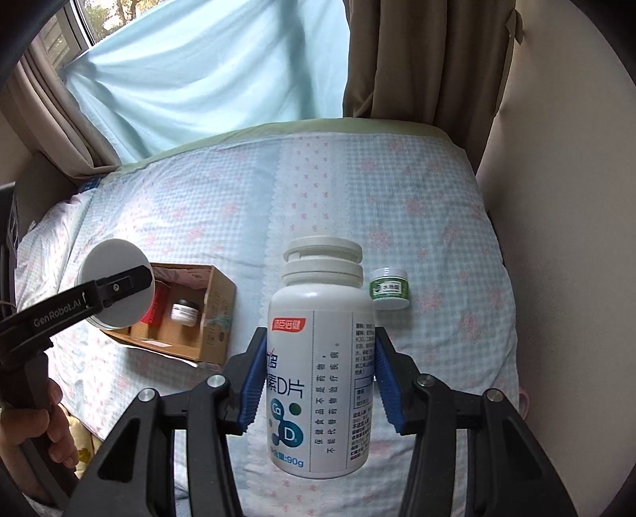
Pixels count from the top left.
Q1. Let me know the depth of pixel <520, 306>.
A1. 46.9 cm

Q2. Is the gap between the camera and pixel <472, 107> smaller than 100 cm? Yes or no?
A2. yes

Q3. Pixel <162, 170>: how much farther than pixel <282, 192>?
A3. 13.3 cm

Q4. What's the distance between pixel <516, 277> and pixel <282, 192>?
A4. 64.6 cm

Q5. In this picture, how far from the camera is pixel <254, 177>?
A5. 56.7 cm

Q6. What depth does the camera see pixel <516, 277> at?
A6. 49.3 cm

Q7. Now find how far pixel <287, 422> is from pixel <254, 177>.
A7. 58.2 cm

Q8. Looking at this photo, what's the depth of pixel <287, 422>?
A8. 8.3 cm

